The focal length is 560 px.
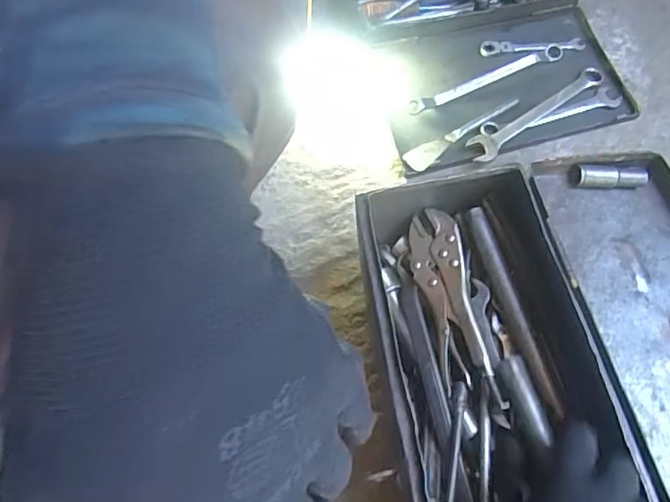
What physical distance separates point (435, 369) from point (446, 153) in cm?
29.3

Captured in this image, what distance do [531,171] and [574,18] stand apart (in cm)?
38.3

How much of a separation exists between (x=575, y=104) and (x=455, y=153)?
0.606ft

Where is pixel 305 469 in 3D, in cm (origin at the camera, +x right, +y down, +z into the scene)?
(-0.7, 7.2, 20.7)

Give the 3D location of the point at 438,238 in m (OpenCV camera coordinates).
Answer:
(0.103, -0.013, 0.526)

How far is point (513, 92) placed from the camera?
69.5 cm

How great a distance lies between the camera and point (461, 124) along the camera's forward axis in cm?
68.5

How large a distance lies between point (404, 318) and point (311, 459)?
320mm

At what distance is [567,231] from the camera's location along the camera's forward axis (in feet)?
1.59

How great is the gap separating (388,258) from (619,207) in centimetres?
23.5

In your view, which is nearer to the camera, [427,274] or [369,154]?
[427,274]

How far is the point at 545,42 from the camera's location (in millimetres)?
714

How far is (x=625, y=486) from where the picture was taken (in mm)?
332

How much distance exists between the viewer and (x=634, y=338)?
438 millimetres

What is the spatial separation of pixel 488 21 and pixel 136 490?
71.6 cm

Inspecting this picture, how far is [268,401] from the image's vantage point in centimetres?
18.5

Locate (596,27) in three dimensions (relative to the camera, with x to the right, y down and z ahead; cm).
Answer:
(40.2, -34.3, 75.8)

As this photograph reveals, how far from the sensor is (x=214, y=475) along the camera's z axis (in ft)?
0.59

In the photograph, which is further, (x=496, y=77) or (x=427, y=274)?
(x=496, y=77)

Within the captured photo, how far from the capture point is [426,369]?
0.49 metres
